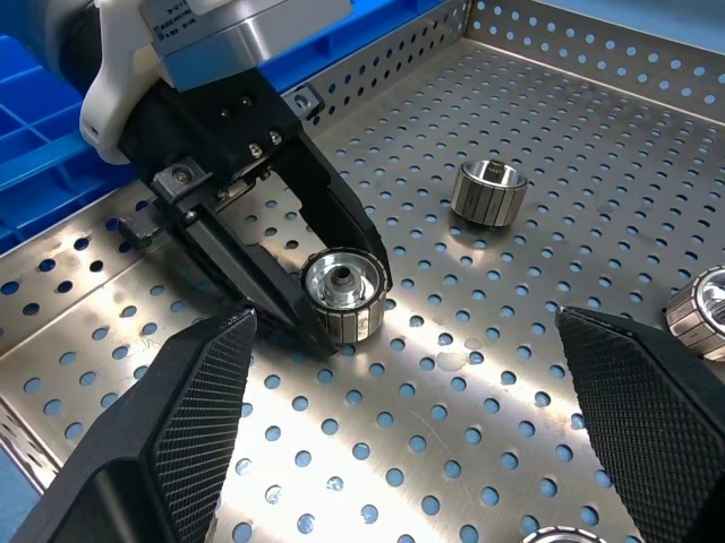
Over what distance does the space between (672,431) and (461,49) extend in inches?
15.40

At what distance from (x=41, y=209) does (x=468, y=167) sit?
20.9 cm

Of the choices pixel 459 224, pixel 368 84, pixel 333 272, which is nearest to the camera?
pixel 333 272

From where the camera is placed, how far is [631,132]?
325 mm

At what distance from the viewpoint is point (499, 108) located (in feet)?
1.11

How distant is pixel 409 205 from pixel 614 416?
199mm

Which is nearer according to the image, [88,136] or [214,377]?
[214,377]

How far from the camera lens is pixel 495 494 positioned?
0.17 m

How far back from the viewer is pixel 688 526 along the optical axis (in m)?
0.06

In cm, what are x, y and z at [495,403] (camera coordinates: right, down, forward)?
(6.0, 5.6, 19.2)

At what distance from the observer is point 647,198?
0.28 m

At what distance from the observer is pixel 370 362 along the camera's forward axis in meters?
0.20

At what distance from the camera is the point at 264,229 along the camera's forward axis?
0.25 m

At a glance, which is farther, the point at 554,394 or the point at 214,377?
the point at 554,394

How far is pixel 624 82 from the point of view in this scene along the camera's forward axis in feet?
1.15

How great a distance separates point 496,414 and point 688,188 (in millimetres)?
220

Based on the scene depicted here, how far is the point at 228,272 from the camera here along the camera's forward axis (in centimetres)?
16.8

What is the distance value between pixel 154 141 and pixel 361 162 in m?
0.15

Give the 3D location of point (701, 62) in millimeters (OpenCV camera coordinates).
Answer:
(246, -149, 315)

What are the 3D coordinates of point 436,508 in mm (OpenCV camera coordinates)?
(30, 87, 164)

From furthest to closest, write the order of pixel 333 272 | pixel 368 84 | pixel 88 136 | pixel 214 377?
pixel 368 84 → pixel 333 272 → pixel 88 136 → pixel 214 377

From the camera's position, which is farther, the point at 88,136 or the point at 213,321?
the point at 88,136

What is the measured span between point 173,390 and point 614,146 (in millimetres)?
343
